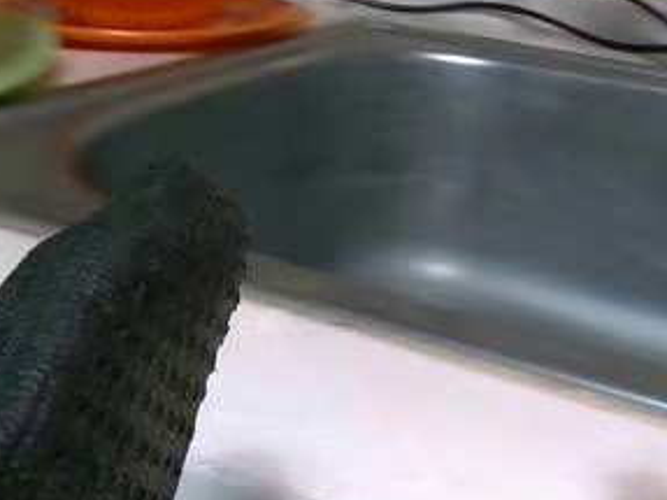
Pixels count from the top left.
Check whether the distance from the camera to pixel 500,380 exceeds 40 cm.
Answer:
No.
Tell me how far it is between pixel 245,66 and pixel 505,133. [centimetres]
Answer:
18.5 cm.
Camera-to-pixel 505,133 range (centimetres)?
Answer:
62.9 cm.
